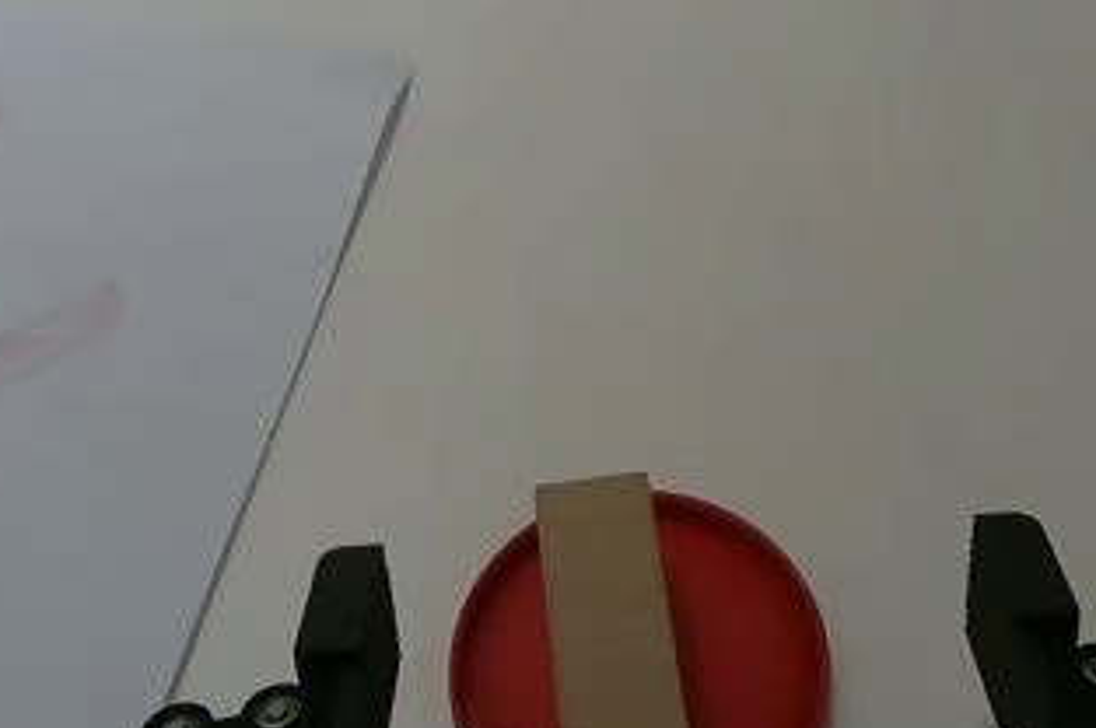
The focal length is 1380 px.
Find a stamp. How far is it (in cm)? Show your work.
Pixel: (618, 649)
Edge pixels: (556, 660), (674, 643)
Size in pixels = √((674 − 556)² + (660 − 643)²) = 119 px
Real size ≈ 1.7 cm
Distance = focal length × real size ÷ size in pixels = 1380 × 1.7 ÷ 119 = 19.7 cm
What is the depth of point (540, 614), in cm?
23.8
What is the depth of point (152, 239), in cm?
29.6
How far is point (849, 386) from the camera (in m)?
0.273
